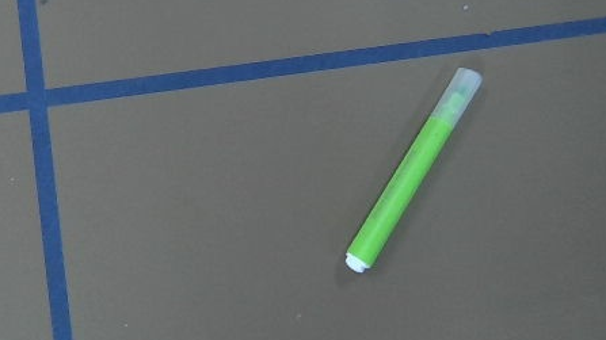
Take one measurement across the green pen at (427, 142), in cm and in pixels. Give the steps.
Actual span ≈ 13.4 cm
Edges: (353, 268), (471, 71)
Apparent span = √((471 − 353)² + (268 − 71)²) = 230 px
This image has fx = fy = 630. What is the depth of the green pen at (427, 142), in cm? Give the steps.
Depth = focal length × actual span / apparent span = 630 × 13.4 / 230 = 36.7 cm
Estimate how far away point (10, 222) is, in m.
0.346
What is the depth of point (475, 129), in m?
0.379
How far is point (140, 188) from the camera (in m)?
0.355
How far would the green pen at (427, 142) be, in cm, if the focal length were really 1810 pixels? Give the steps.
Depth = focal length × actual span / apparent span = 1810 × 13.4 / 230 = 105.5 cm
